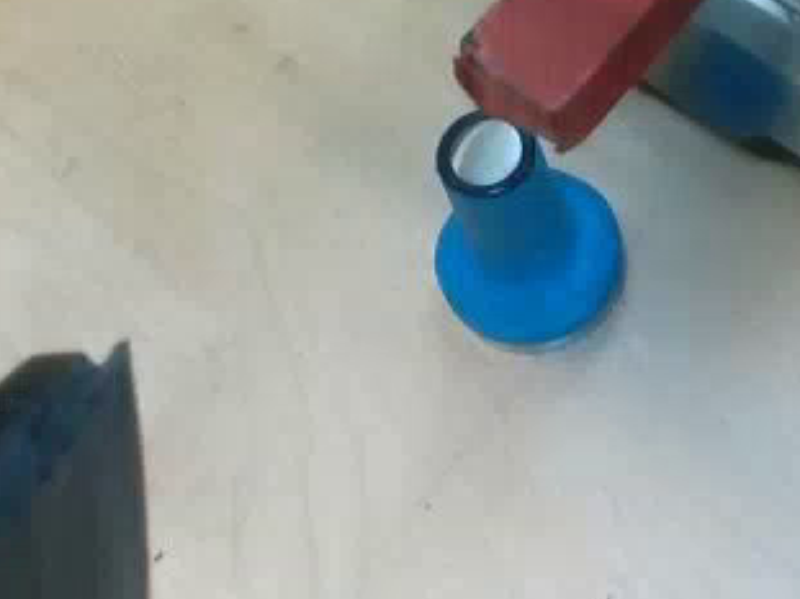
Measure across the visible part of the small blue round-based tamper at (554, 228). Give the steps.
Actual span ≈ 4.9 cm
Endpoints: (441, 228), (621, 228)
Span in pixels = 621 - 441 = 180 px
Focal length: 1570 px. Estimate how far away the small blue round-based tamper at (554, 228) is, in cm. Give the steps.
Depth = focal length × actual span / span in pixels = 1570 × 4.9 / 180 = 42.7 cm
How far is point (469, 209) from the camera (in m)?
0.376
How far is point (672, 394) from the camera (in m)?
0.407
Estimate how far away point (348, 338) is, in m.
0.431
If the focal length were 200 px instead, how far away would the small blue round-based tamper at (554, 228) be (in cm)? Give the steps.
Depth = focal length × actual span / span in pixels = 200 × 4.9 / 180 = 5.4 cm
